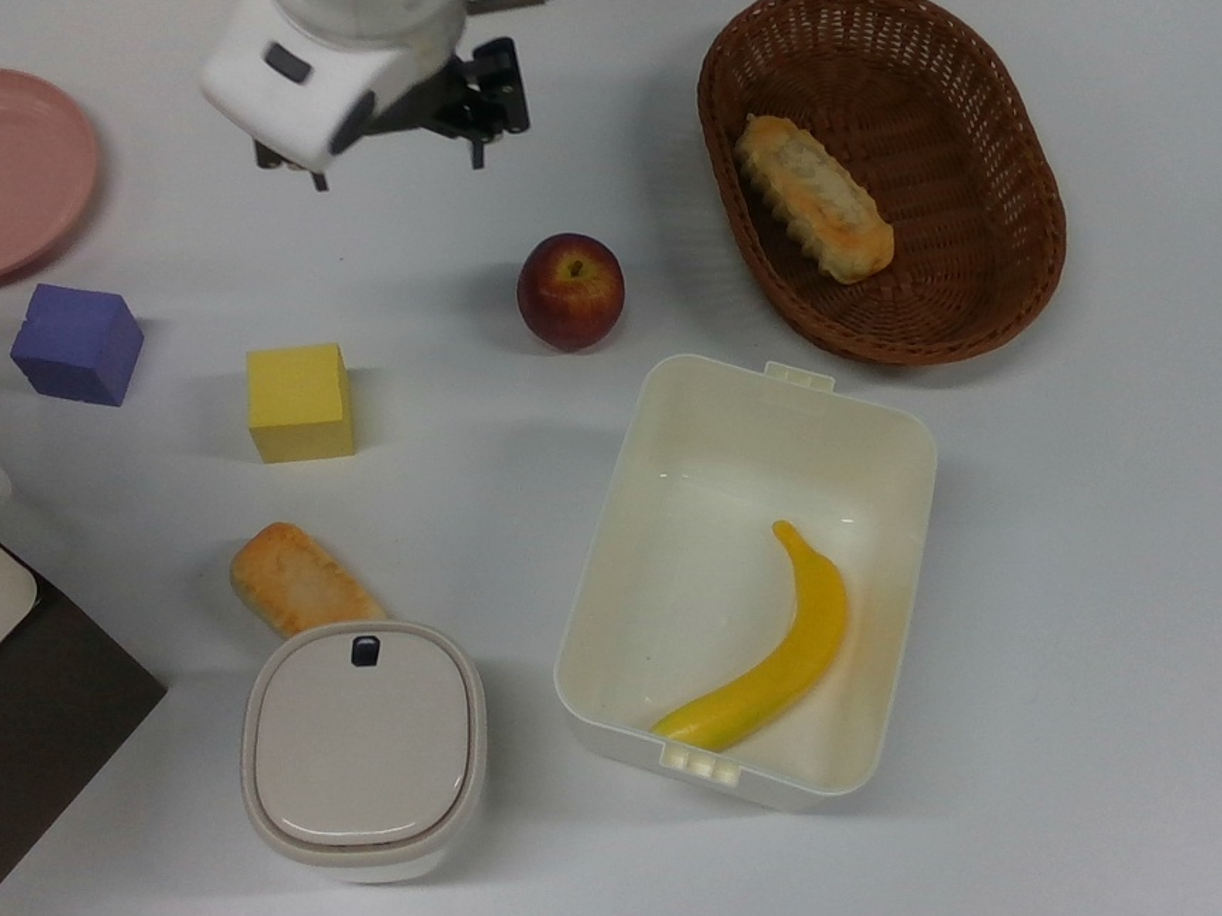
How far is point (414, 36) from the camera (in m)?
0.544
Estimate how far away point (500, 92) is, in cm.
66.9
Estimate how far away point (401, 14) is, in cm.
52.6
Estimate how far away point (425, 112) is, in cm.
62.9
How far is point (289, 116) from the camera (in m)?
0.545
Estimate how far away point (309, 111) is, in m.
0.545
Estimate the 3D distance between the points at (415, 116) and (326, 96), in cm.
8.7
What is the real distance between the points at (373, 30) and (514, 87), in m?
0.147
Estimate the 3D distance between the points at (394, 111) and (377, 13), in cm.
9.4
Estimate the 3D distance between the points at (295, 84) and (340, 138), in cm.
3.0
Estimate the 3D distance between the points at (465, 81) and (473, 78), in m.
0.005
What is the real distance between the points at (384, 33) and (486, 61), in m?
0.135
